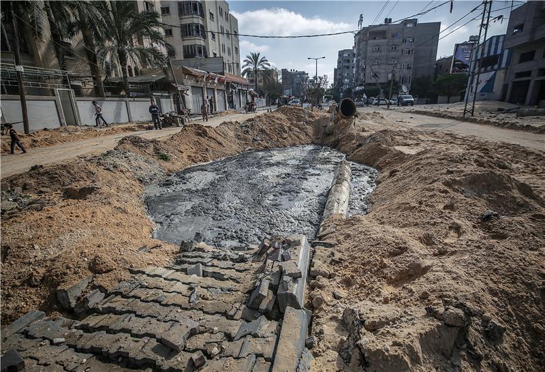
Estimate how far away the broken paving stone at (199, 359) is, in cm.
249.6
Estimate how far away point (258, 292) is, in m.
3.164
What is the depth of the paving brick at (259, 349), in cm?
263.5
